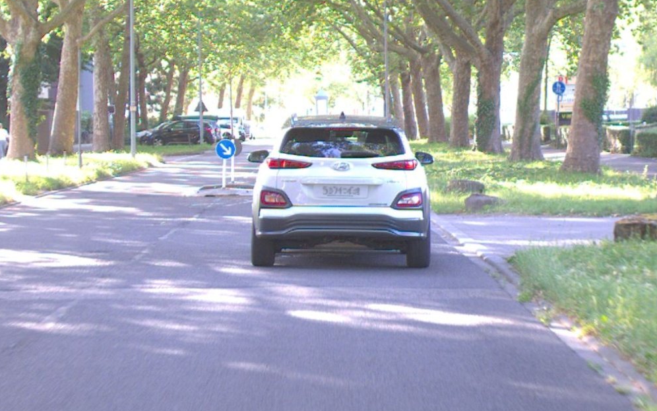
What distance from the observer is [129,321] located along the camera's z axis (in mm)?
16929

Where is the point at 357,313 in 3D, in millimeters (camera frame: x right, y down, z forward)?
(225, 838, 17805)

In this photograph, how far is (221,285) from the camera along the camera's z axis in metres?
20.4

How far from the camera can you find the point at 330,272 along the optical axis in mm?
22363

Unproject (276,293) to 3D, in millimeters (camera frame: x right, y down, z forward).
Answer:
(-449, 760, 19736)

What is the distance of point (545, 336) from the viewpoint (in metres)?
16.0

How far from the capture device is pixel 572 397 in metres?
12.5

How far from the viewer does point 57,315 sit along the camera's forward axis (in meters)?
17.5

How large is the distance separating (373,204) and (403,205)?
298 millimetres

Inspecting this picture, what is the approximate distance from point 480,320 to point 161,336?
8.91 ft

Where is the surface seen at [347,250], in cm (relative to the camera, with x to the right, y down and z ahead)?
(19, 45, 2268)

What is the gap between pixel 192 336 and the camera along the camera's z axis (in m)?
15.8

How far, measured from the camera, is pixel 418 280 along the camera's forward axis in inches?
842

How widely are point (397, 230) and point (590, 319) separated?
199 inches

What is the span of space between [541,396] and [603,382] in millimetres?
722

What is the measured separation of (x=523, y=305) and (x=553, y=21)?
49774 millimetres

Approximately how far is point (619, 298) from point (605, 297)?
221 mm

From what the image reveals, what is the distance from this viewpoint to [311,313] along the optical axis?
58.0 ft
